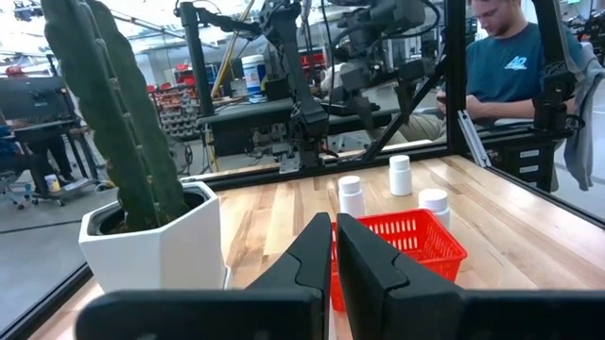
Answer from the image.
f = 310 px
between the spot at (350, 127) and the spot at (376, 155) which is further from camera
spot at (350, 127)
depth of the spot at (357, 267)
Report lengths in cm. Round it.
8
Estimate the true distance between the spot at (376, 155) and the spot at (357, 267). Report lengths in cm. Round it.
75
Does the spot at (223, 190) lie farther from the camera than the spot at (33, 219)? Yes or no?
No.
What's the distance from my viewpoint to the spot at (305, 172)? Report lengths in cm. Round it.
78
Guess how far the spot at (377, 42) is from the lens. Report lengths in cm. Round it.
52
